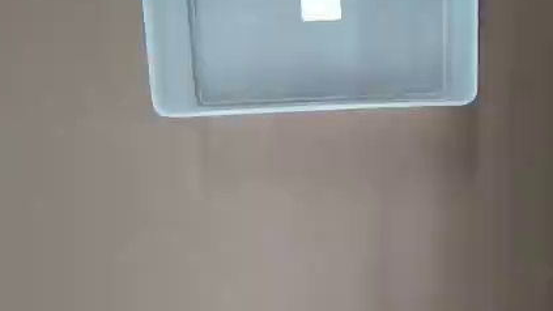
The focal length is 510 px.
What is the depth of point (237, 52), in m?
0.593
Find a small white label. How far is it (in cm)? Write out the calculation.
Location: (318, 0)
Edges: (300, 4), (340, 2)
Apparent size = √((340 - 300)² + (4 - 2)²) = 40 px
Physical size ≈ 4.5 cm
Distance = focal length · physical size / apparent size = 510 · 4.5 / 40 = 57.4 cm
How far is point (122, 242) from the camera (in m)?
0.638
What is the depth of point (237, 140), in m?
0.610
